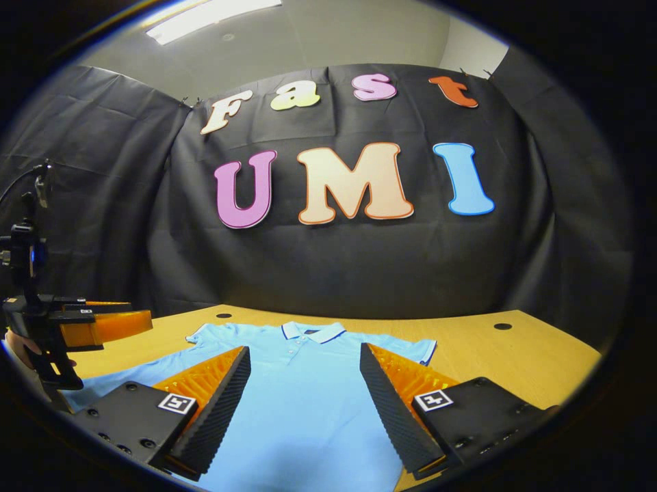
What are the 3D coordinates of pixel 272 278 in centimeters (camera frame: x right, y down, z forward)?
(-19.3, 12.7, 72.6)

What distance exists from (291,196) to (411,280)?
1.630 ft

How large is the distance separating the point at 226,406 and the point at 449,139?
3.043 ft

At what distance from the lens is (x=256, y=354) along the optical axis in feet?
1.229

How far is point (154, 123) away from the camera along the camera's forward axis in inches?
25.67

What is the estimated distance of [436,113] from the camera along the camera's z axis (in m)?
0.648

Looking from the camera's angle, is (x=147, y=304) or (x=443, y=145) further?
(x=147, y=304)

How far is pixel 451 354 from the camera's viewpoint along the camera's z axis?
1.130 ft

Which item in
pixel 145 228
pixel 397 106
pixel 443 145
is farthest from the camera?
pixel 145 228

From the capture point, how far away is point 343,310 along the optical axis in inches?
26.77

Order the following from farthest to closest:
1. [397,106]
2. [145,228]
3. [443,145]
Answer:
[145,228], [397,106], [443,145]

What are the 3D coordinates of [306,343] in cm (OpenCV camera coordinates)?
(-4.6, 25.1, 44.9)

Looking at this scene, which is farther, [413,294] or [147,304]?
[147,304]

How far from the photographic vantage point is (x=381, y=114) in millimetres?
702

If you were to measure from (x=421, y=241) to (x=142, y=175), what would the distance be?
1211 millimetres

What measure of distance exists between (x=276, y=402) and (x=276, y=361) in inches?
4.96

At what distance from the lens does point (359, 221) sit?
2.186 ft

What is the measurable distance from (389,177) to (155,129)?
114.1cm

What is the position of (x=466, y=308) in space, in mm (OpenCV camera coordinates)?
(460, 225, 585)

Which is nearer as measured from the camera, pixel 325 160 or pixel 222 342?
pixel 222 342

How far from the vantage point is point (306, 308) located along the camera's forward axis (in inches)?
27.88

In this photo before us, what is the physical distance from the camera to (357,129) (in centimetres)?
70.9

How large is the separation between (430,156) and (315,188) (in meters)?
0.424
